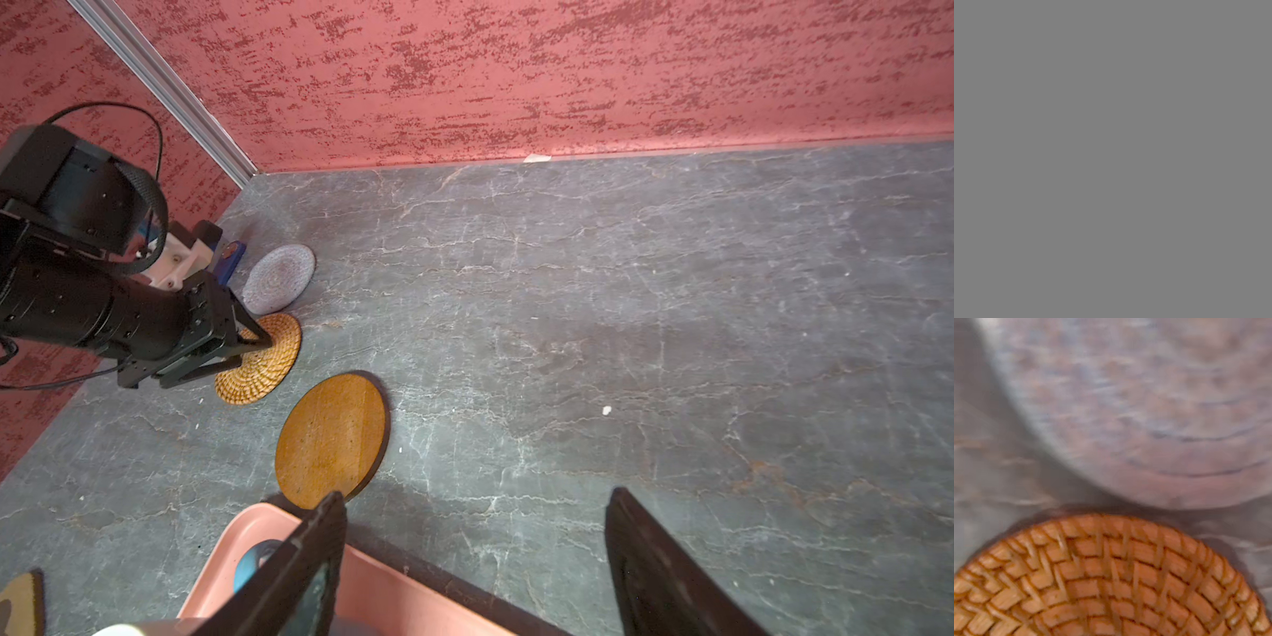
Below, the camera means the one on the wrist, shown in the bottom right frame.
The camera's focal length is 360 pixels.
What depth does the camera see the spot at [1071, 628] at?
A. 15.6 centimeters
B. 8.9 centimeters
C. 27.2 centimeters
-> B. 8.9 centimeters
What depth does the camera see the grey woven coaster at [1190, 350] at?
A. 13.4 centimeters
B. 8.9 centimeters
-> B. 8.9 centimeters
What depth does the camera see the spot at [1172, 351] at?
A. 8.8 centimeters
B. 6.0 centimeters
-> A. 8.8 centimeters
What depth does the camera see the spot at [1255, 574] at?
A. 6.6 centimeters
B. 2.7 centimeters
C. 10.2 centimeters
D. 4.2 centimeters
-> C. 10.2 centimeters
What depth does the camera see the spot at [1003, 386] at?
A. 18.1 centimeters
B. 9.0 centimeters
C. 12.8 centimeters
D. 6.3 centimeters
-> B. 9.0 centimeters
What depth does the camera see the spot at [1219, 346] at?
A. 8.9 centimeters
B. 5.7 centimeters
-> A. 8.9 centimeters
